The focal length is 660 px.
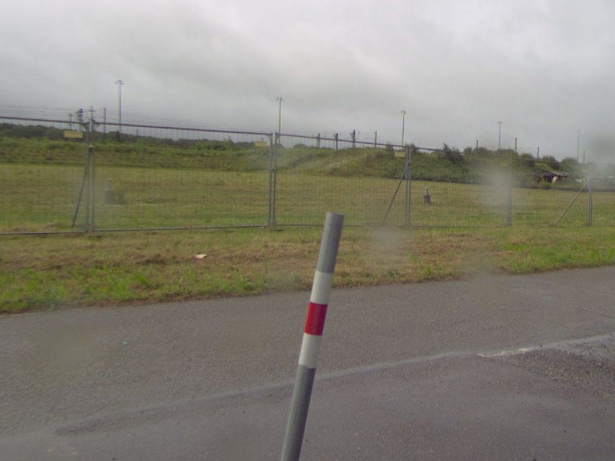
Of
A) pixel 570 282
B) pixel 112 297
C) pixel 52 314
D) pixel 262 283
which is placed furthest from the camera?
pixel 570 282

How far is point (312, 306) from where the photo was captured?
6.85 m

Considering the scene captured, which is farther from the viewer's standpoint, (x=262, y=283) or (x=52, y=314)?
(x=262, y=283)

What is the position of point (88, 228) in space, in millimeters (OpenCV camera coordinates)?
(-3726, -51, 12149)

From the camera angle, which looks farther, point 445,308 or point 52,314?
point 445,308

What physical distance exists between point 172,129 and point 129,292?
615 cm

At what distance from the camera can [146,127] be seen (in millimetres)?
12395

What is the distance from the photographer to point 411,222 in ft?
56.5

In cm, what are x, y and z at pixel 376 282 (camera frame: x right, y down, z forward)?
(88, 64, 828)

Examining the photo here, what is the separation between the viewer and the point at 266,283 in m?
7.69

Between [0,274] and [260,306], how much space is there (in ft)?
9.84

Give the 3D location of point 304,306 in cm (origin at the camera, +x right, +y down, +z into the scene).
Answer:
(-1, 75, 686)

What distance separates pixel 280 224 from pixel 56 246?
507 centimetres

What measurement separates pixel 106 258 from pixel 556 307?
18.2ft

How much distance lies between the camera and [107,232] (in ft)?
40.3

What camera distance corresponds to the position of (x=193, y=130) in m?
12.9

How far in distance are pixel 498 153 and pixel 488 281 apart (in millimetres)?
8984

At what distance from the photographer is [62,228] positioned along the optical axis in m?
12.3

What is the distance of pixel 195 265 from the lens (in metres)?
8.68

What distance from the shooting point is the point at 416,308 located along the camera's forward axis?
6935 millimetres

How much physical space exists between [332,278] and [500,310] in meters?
2.13

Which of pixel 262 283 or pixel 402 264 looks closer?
pixel 262 283

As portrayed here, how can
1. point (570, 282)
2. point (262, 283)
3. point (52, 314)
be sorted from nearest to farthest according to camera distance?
point (52, 314)
point (262, 283)
point (570, 282)
